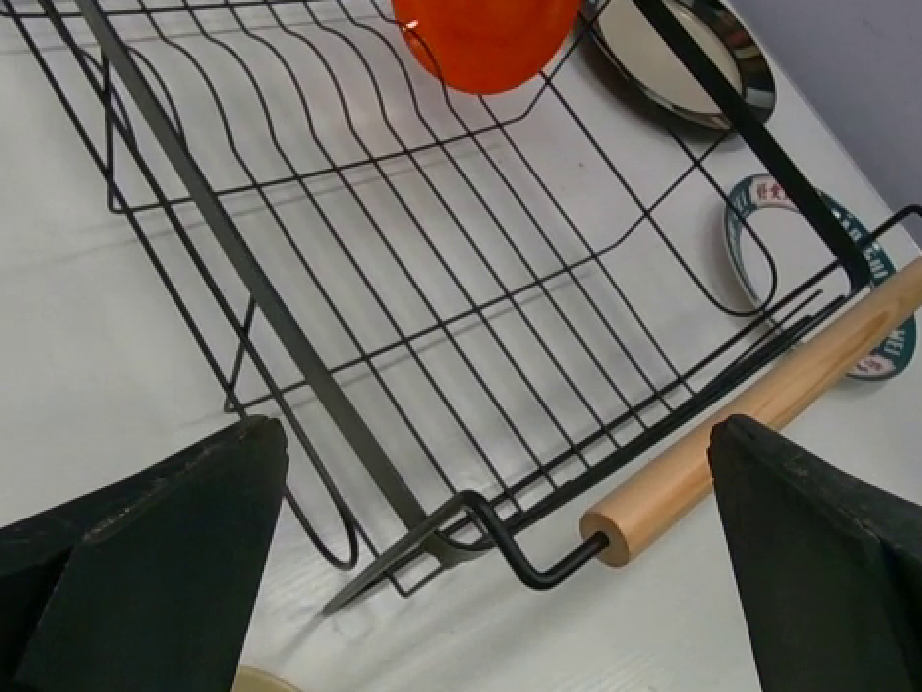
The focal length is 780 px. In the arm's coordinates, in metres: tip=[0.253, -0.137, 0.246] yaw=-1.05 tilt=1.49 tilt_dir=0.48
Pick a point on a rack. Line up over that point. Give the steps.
Rack: pixel (474, 298)
Where the gripper would land: (272, 662)
Offset right in the picture ≈ 0.086 m
Offset up in the picture ≈ 0.220 m
Picture right, in the arm's axes = (cos(yaw), sin(yaw)) = (cos(-1.05), sin(-1.05)) = (0.498, -0.867)
Picture up, in the arm's axes = (-sin(yaw), cos(yaw)) = (0.867, 0.498)
Move = offset right × picture right + offset up × picture up = 0.086 × (0.498, -0.867) + 0.220 × (0.867, 0.498) = (0.234, 0.035) m
Target = tip + move = (0.253, -0.137) + (0.234, 0.035) = (0.487, -0.102) m
Distance to move = √(0.234² + 0.035²) = 0.237 m
Lined up already (within 0.02 m)? 0.237 ≥ 0.02, so no
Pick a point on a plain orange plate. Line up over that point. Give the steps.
Plain orange plate: pixel (484, 0)
Where the gripper would land: (272, 662)
Offset right in the picture ≈ 0.052 m
Offset up in the picture ≈ 0.391 m
Picture right, in the arm's axes = (cos(yaw), sin(yaw)) = (cos(-1.05), sin(-1.05)) = (0.498, -0.867)
Picture up, in the arm's axes = (-sin(yaw), cos(yaw)) = (0.867, 0.498)
Move = offset right × picture right + offset up × picture up = 0.052 × (0.498, -0.867) + 0.391 × (0.867, 0.498) = (0.365, 0.150) m
Target = tip + move = (0.253, -0.137) + (0.365, 0.150) = (0.618, 0.013) m
Distance to move = √(0.365² + 0.150²) = 0.395 m
Lined up already (within 0.02 m)? 0.395 ≥ 0.02, so no
